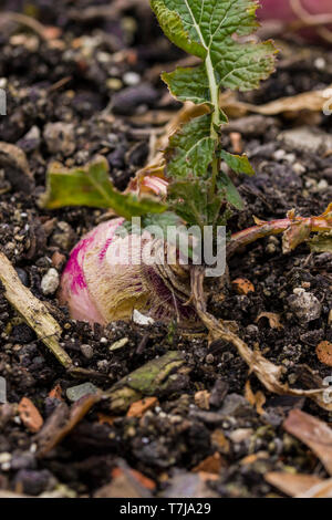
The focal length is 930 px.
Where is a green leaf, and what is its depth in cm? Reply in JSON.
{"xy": [92, 190], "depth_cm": 32.7}
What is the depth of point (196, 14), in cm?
38.1
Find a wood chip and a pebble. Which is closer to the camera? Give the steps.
Wood chip: pixel (63, 423), depth ~ 34.0 cm
Pebble: pixel (304, 305), depth ~ 38.0 cm
Compare the depths: 34.0 < 38.0
Answer: wood chip
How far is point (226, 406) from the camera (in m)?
0.349
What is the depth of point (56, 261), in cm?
41.1
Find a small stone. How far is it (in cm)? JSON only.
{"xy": [60, 138], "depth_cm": 47.0}
